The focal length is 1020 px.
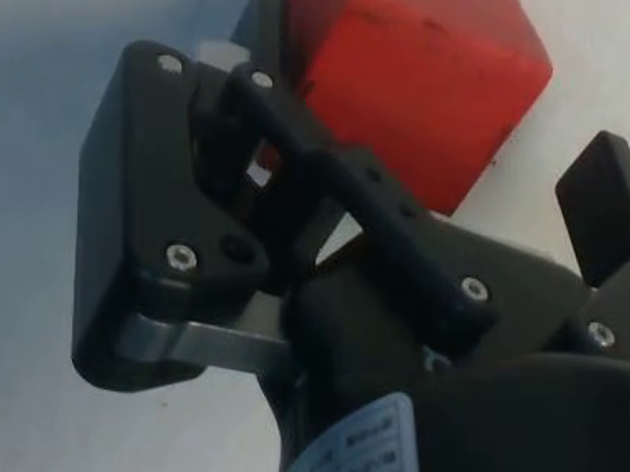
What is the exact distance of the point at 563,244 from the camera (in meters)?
0.319

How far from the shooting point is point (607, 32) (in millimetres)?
274

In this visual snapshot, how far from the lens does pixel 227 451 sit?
14.50 inches

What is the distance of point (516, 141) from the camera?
0.963 ft

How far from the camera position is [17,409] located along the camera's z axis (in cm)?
34.5

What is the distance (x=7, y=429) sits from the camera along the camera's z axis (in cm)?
35.1

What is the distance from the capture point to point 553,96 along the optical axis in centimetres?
28.5

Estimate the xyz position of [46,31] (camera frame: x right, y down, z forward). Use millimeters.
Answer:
(-68, -52, 259)

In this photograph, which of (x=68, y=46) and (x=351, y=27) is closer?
(x=351, y=27)

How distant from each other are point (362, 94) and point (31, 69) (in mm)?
97

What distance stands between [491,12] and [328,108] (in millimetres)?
44

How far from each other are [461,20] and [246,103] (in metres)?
0.056

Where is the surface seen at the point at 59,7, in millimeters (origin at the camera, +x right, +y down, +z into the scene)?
(-64, -57, 255)

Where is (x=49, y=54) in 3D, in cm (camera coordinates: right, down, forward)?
(-6.8, -4.7, 26.3)

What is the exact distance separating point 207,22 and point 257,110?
8.4 cm

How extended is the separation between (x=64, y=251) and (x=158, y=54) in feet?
0.427

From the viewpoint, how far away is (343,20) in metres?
0.208

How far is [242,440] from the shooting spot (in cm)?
36.6

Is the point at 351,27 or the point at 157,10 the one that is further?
the point at 157,10

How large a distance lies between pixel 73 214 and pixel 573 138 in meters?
0.146
